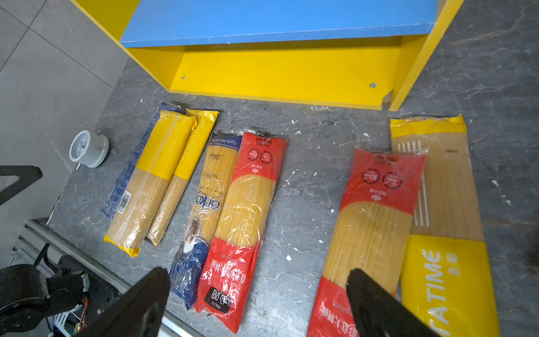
Prompt: What would you say the width of the white alarm clock at (88, 149) is?
[a] 161 mm [b] 59 mm [c] 98 mm
Response: c

Prompt: Depth-wise, which is further back, the white alarm clock at (88, 149) or the red-ended bag at (231, 262)?
[a] the red-ended bag [b] the white alarm clock
Response: b

Prompt: In the real world, how wide is the red-ended bag at (231, 262)?
[a] 78 mm [b] 45 mm
Response: a

